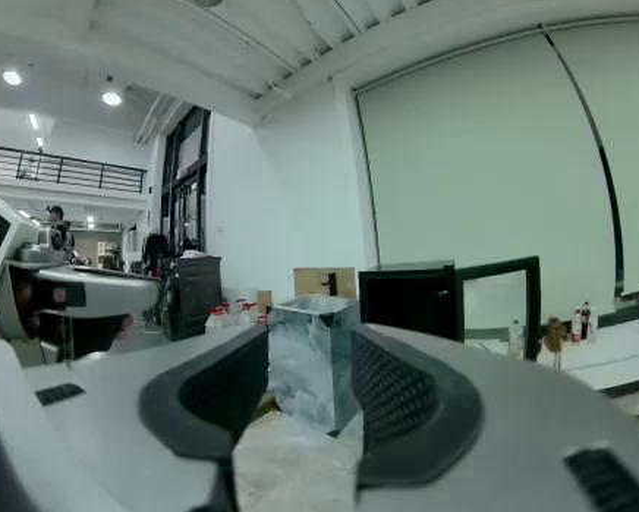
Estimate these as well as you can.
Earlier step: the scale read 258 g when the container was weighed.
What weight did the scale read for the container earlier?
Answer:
The scale read 258 g.
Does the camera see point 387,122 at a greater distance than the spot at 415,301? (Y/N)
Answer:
Y
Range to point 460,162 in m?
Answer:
1.28 m or so.
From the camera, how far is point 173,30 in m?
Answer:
Maybe 0.93 m.
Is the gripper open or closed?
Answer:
The gripper's fingers are parted, with a marbled grey container between them.
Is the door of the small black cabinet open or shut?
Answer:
The cabinet's door is open.
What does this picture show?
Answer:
A gripper's wrist camera looks past two dark fingers at a marbled grey square container, in a white high-ceilinged room with a small black cabinet, bottles and part of another robot arm.
